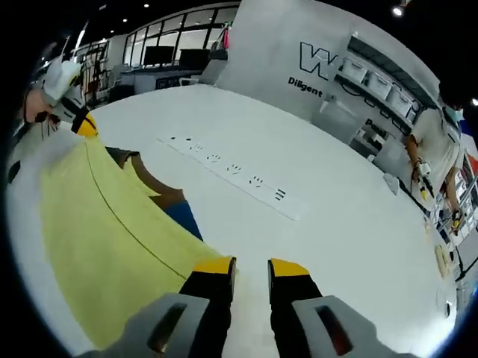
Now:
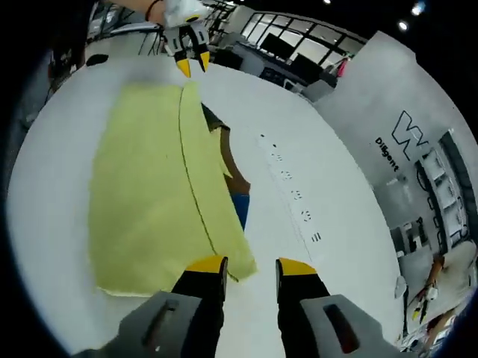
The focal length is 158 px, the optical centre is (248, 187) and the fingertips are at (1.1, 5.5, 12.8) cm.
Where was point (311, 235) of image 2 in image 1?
[273, 195]
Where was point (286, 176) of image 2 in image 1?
[214, 159]
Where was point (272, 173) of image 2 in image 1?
[198, 163]
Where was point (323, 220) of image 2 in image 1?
[276, 175]
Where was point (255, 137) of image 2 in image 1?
[167, 143]
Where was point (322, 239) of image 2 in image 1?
[287, 192]
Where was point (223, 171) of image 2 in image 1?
[149, 194]
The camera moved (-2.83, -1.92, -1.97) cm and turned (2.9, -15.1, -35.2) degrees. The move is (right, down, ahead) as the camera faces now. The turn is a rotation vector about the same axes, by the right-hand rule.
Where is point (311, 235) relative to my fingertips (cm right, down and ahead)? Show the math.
Same point in image 1: (273, 195)
Lens distortion: small
With the camera's turn undone = (273, 195) rotated by (-2.9, 15.1, 35.2) degrees = (303, 231)
Parallax in x = 303 − 311 = -8 px, too small to triangulate
Depth ≈ 24.0 cm
Right of the camera ≈ 10.6 cm
Down from the camera ≈ 8.1 cm
From the fingertips = (right, down, depth) − fingertips = (10.6, 8.1, 24.0) − (1.1, 5.5, 12.8) = (9.5, 2.6, 11.2) cm
Between the fingers? no
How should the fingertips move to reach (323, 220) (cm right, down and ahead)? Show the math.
Same point in image 1: (276, 175)
Lens distortion: small
With the camera's turn undone = (276, 175) rotated by (-2.9, 15.1, 35.2) degrees = (319, 215)
Parallax in y = 215 − 220 = -5 px, too small to triangulate
Depth ≈ 27.4 cm
Right of the camera ≈ 14.3 cm
Down from the camera ≈ 6.4 cm
From the fingertips = (right, down, depth) − fingertips = (14.3, 6.4, 27.4) − (1.1, 5.5, 12.8) = (13.2, 0.9, 14.6) cm
Between the fingers? no
